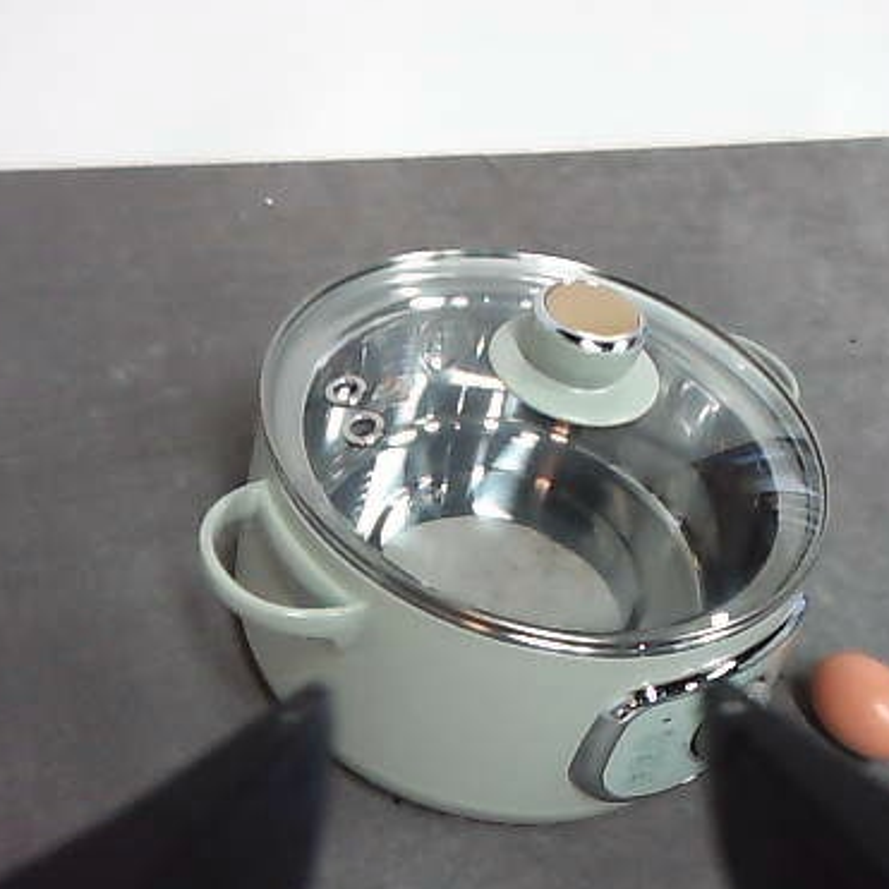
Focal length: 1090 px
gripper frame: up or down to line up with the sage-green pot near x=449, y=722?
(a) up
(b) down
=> b
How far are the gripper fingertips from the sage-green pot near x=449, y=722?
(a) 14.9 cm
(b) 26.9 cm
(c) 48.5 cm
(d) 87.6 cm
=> b
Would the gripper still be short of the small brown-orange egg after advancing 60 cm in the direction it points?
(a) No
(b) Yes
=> a
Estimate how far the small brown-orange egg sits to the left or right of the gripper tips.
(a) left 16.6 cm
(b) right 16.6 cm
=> b
